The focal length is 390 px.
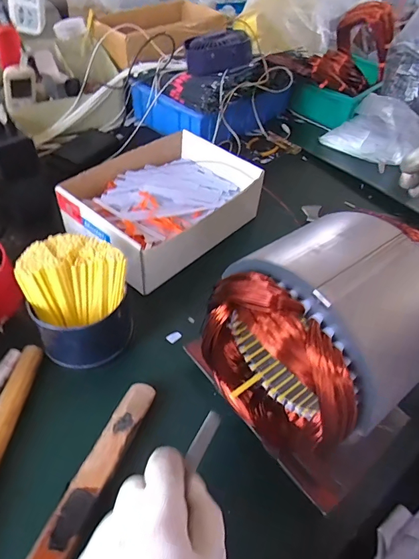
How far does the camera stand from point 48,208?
1.833 ft

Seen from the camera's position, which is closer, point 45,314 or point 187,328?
point 45,314

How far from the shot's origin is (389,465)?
0.38 meters

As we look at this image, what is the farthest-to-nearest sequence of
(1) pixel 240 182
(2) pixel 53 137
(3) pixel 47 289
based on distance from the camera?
(2) pixel 53 137 → (1) pixel 240 182 → (3) pixel 47 289

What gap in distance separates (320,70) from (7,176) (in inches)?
25.23

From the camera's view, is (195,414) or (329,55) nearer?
(195,414)

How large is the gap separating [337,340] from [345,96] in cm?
71.8

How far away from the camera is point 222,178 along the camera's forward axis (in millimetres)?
611

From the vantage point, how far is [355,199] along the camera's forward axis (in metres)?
0.70

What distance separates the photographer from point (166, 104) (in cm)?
70.5

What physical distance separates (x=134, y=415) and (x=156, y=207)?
0.28 metres

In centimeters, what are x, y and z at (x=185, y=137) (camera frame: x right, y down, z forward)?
(-4.0, -22.9, 63.1)

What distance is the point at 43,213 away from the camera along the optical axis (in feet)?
1.83

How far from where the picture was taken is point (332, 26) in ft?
3.09

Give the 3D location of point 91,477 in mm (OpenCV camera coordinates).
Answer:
(-100, 168, 330)

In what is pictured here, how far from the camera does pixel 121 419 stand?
14.43 inches

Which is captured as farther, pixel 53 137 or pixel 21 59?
pixel 53 137

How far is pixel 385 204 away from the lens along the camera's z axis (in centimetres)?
68.5

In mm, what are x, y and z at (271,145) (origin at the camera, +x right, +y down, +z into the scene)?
(125, -270, 785)

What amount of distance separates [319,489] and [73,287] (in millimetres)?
293

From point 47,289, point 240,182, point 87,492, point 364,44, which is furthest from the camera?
point 364,44

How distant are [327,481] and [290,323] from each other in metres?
0.18

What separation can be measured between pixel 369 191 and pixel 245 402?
0.51 m
